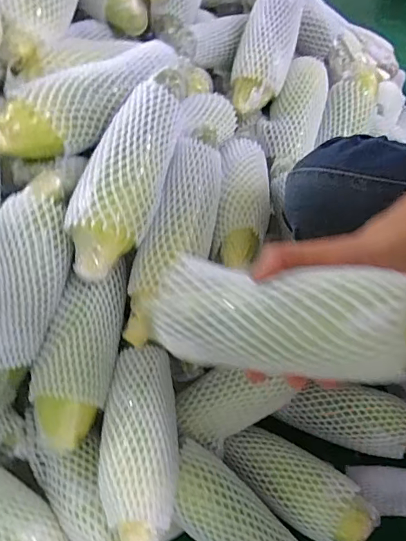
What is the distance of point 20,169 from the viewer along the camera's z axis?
500mm

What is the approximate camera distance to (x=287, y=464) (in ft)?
1.454

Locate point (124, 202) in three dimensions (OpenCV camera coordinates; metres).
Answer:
(-0.075, -0.062, 0.441)

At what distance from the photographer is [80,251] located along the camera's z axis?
433mm

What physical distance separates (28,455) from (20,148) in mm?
309

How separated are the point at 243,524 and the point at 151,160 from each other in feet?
1.220

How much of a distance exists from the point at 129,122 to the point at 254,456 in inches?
14.70

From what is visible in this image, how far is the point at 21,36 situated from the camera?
556 millimetres

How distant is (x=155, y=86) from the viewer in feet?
1.597

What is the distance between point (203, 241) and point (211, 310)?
6.96 inches

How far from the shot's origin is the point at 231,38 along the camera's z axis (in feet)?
2.237

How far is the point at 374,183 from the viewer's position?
41.3 centimetres

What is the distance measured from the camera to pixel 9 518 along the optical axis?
1.203 feet

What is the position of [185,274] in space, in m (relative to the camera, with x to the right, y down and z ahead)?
(-0.013, 0.005, 0.330)

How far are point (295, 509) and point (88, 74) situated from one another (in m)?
0.505

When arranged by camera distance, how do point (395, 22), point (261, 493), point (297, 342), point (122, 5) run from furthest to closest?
point (395, 22) > point (122, 5) > point (261, 493) > point (297, 342)

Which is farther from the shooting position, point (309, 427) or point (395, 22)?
point (395, 22)

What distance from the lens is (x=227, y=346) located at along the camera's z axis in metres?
0.302

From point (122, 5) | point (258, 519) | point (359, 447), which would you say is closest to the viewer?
point (258, 519)

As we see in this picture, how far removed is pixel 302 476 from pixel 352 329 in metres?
0.253

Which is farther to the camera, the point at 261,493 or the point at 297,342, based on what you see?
the point at 261,493

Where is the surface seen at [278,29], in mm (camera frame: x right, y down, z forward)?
(108, -328, 657)

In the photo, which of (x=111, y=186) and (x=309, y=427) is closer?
(x=111, y=186)
